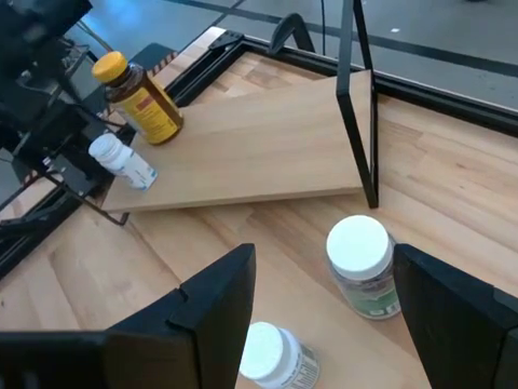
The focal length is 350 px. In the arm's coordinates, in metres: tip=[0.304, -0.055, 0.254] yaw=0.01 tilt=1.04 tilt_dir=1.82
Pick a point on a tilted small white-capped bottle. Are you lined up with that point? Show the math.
Tilted small white-capped bottle: at (123, 161)
Where the gripper would land if lowered vertically: (417, 386)
Gap right in the image ~ -0.318 m
Gap up in the image ~ 0.265 m
Image right, in the arm's axes = (cos(yaw), sin(yaw)) = (cos(0.01), sin(0.01)) = (1.000, 0.010)
Image up, in the arm's axes = (-sin(yaw), cos(yaw)) = (-0.010, 1.000)
Move = gap right * image right + gap up * image up = -0.318 * (1.000, 0.010) + 0.265 * (-0.010, 1.000) = (-0.321, 0.262) m
Target = tip + move = (0.304, -0.055) + (-0.321, 0.262) = (-0.017, 0.207) m
Length of the move = sqrt((-0.321)**2 + 0.262**2) = 0.414 m
Lined up (within 0.02 m)? 0.414 >= 0.02, so no
